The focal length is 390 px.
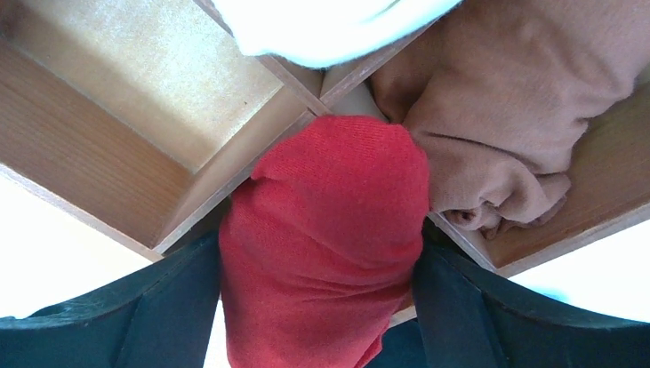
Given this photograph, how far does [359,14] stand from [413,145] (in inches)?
1.46

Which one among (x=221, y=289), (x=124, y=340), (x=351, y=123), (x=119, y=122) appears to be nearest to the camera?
(x=124, y=340)

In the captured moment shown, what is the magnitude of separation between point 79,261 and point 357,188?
20.0 centimetres

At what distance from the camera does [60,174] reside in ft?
0.430

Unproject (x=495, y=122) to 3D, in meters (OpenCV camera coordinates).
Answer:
(0.047, -0.017, 0.107)

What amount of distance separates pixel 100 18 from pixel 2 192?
4.67 inches

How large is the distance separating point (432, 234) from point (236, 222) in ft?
0.226

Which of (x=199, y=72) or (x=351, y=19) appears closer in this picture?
(x=351, y=19)

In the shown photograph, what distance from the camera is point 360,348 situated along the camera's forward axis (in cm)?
13.0

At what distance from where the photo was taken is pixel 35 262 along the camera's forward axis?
0.741 feet

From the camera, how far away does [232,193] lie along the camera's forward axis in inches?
4.89

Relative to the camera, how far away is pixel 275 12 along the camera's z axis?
0.247 ft

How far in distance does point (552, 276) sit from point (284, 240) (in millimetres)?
165

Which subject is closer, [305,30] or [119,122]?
[305,30]

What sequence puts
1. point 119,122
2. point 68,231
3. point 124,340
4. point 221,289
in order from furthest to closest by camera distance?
1. point 68,231
2. point 119,122
3. point 221,289
4. point 124,340

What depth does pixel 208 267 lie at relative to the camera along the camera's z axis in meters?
0.126

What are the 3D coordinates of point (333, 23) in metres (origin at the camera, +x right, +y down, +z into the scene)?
(0.002, -0.032, 0.078)

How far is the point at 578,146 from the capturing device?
0.140 metres

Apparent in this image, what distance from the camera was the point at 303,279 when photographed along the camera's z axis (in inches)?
4.36

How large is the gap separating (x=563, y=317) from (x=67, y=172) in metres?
0.150

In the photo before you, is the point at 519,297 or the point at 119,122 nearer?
the point at 519,297

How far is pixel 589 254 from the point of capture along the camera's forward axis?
19.0 cm

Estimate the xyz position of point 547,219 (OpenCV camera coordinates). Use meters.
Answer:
(0.076, 0.012, 0.131)
